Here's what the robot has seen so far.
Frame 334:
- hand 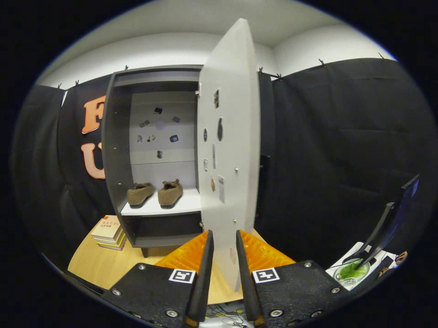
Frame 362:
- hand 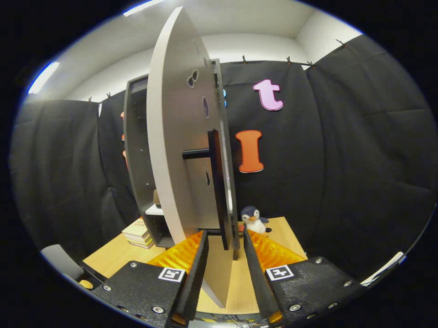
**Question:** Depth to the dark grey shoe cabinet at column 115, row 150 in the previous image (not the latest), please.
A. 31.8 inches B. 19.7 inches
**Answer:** B

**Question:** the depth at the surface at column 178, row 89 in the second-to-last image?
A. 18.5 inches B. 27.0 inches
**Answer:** B

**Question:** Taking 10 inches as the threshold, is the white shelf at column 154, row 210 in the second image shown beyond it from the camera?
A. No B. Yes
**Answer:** B

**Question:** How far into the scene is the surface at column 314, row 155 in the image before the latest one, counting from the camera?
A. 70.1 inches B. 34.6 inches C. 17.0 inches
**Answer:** B

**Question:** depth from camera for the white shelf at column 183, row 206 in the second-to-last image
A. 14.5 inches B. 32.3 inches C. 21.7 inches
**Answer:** C

